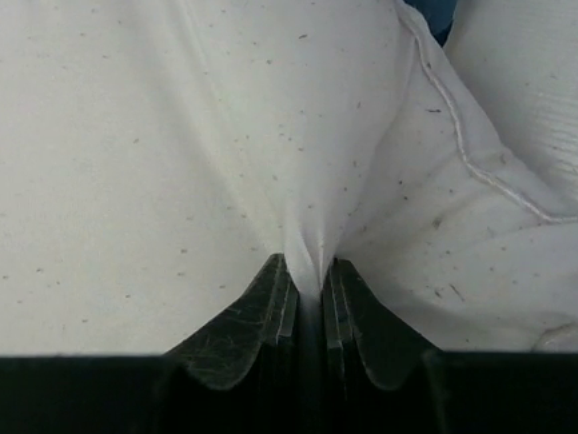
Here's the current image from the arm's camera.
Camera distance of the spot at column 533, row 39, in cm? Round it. ~23 cm.
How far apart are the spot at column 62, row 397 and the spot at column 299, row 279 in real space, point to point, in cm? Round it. ~10 cm.
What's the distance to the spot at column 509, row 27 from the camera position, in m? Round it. ~0.23 m.
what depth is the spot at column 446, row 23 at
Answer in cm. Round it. ~23 cm.
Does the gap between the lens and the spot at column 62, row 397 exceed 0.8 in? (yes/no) Yes.
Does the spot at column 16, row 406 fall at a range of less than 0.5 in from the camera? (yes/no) No.
